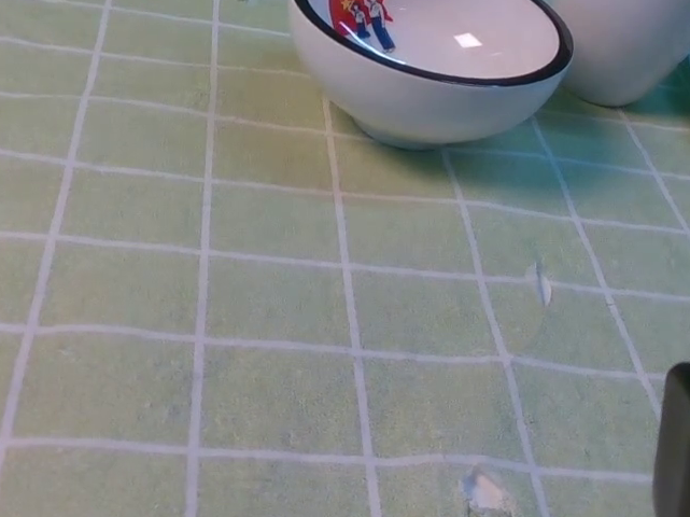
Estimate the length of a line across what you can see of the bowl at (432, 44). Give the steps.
True size: about 10.7 cm
Edges: (295, 47), (572, 47)
Apparent size = 572 - 295 = 277 px
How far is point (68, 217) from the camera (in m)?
0.314
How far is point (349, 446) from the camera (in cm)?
26.4
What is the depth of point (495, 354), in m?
0.305
